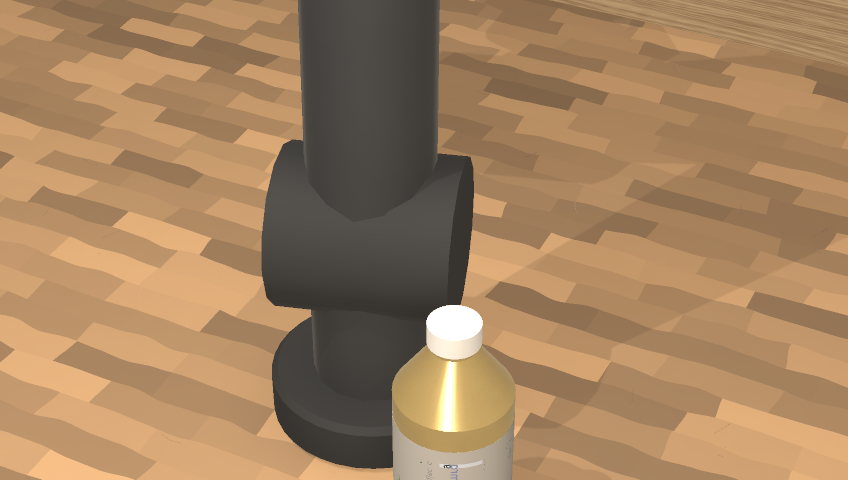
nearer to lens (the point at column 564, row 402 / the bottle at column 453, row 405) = The bottle at column 453, row 405
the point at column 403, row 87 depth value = 843 millimeters
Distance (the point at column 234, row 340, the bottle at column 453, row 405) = 272 millimeters
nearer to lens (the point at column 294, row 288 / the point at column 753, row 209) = The point at column 294, row 288
